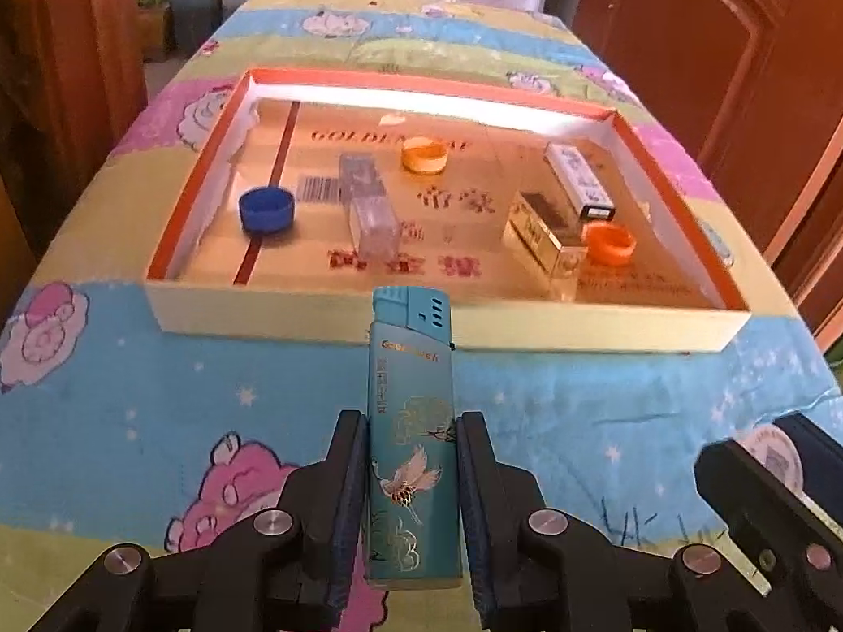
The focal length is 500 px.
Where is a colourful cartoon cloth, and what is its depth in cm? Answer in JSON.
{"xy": [105, 427], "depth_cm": 17.1}
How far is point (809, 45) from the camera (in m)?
0.479
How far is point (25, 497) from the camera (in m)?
0.141
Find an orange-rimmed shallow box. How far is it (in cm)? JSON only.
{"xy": [317, 119], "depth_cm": 34.9}
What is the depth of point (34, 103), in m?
0.226
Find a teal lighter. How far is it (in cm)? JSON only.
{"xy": [412, 526], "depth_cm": 10.6}
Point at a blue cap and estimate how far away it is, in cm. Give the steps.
Pixel: (421, 309)
Opposite edges: (373, 294), (450, 319)
Size in the image = √((450 - 373)² + (319 - 294)²) = 81 px
Physical size ≈ 2.3 cm
Distance from the camera = focal length · physical size / size in the image = 500 · 2.3 / 81 = 14.2 cm
